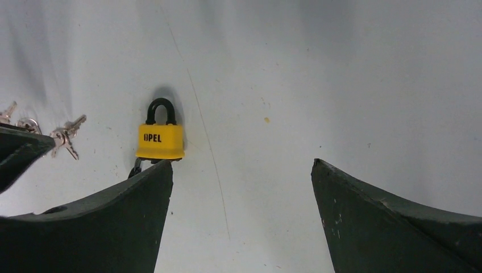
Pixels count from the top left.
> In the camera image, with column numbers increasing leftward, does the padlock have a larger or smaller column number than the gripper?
larger
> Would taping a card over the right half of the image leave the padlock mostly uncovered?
yes
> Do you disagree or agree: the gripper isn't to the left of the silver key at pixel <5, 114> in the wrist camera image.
agree
